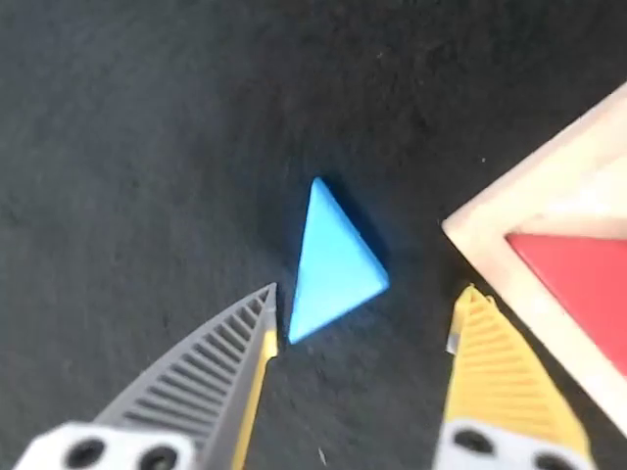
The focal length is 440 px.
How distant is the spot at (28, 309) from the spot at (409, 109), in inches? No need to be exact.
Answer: The distance is about 5 inches.
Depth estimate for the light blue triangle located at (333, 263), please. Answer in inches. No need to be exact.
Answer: The camera is 4 inches from the light blue triangle located at (333, 263).
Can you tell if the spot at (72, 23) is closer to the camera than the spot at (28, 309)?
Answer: yes
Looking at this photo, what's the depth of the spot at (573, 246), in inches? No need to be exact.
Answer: Around 4 inches.
